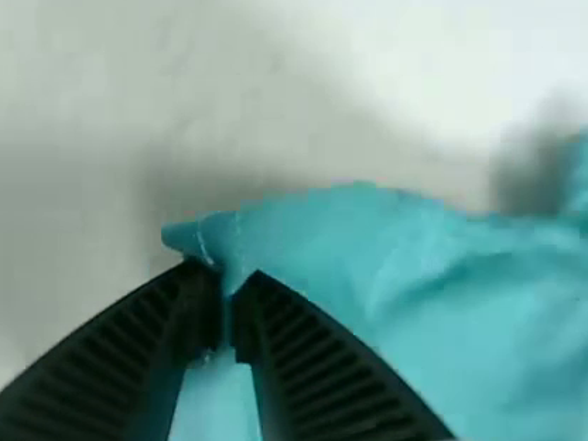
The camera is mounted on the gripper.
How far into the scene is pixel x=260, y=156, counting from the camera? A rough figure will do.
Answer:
24 cm.
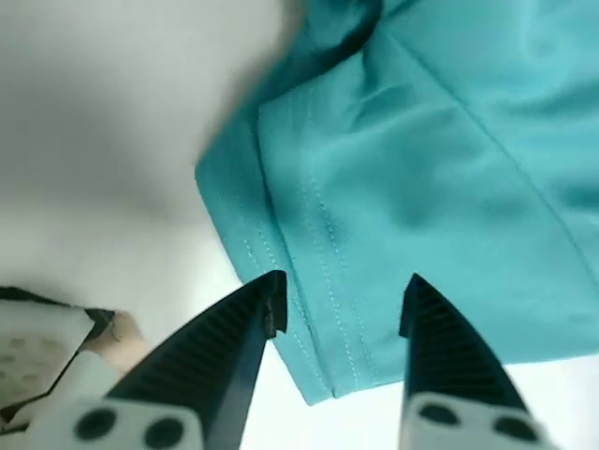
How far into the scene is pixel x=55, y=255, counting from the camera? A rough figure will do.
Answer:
14 cm.
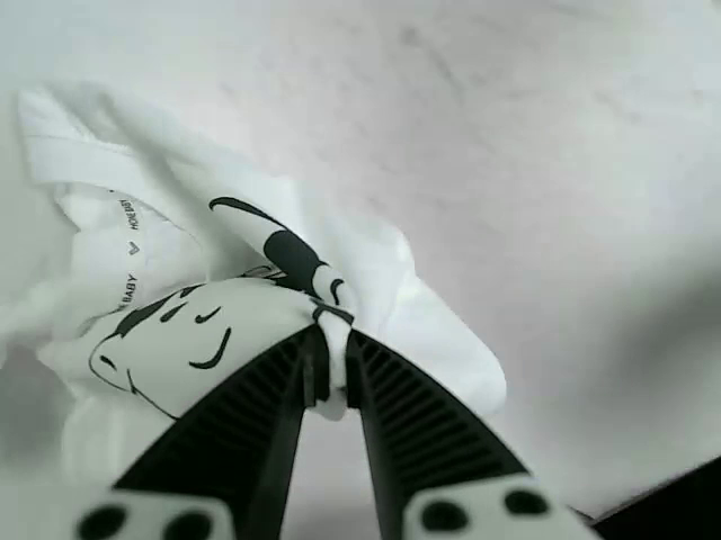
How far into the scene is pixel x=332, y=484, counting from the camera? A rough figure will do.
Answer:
28 cm.
